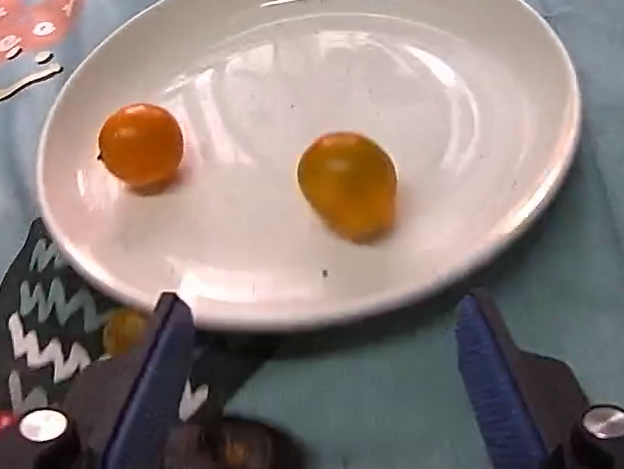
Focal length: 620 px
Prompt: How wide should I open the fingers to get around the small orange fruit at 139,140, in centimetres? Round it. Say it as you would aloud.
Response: four centimetres

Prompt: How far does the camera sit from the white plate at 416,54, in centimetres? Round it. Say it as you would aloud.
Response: thirty-three centimetres

